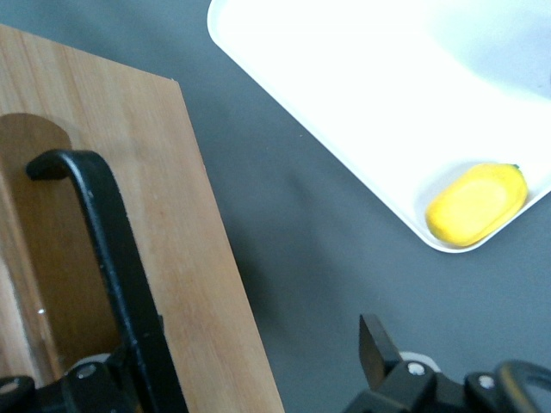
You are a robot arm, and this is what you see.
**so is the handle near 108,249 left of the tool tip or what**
Yes

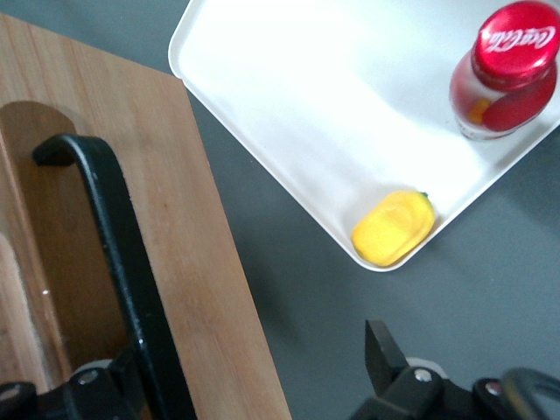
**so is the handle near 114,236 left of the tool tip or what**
Yes

